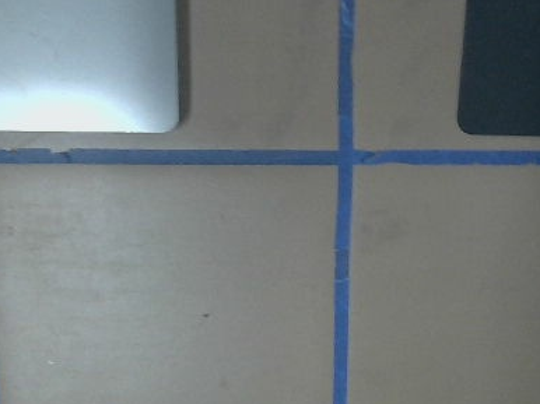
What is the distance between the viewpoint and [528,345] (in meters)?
0.436

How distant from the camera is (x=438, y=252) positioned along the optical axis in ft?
1.408

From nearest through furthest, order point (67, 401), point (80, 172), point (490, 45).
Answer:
point (490, 45) → point (80, 172) → point (67, 401)

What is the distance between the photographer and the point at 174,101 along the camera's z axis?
418mm

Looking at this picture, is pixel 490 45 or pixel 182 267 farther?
pixel 182 267

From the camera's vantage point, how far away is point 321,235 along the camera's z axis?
0.433m

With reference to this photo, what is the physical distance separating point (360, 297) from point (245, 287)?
0.259 ft

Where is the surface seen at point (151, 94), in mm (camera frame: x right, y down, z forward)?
(-73, -67, 418)

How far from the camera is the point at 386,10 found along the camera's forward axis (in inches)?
15.89

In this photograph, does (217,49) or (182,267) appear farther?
(182,267)

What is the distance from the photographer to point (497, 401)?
1.461ft

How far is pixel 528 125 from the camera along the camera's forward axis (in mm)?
408

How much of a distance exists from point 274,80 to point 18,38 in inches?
6.19

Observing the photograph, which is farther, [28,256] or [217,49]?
[28,256]

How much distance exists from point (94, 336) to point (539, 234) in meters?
0.313

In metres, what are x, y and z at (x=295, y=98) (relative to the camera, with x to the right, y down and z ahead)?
(0.017, -0.066, 0.418)

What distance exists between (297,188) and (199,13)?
0.124 meters

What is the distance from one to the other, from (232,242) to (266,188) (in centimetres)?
4.4

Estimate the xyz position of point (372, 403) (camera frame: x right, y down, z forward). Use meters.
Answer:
(0.073, 0.145, 0.452)

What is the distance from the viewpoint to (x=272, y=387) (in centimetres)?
45.6

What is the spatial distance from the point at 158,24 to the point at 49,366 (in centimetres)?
24.6

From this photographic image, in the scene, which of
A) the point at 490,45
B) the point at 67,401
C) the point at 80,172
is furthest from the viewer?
the point at 67,401

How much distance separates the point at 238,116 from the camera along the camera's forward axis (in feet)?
1.388
